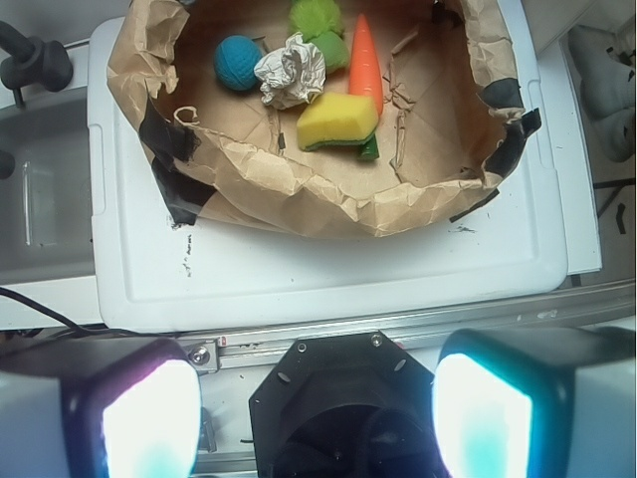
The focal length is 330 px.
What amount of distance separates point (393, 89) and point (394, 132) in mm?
39

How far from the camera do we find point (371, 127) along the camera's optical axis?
0.824ft

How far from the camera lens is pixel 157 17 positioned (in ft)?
0.63

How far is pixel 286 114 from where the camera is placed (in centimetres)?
28.5

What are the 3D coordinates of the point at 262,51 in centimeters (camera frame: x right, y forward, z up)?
(-3.6, 28.4, 17.0)

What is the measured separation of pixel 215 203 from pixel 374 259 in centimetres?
13.8

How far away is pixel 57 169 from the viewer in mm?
296

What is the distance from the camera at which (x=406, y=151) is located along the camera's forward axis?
0.28 metres

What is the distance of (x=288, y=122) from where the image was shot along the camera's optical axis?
285 millimetres

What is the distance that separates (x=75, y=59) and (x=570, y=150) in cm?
48.1

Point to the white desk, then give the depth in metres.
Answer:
(328,270), 0.280 metres

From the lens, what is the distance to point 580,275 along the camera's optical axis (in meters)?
0.28

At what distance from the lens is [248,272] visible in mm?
282

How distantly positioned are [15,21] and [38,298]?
0.27 meters

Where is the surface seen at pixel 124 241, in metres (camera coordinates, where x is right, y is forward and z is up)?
(-0.156, 0.284, 0.002)
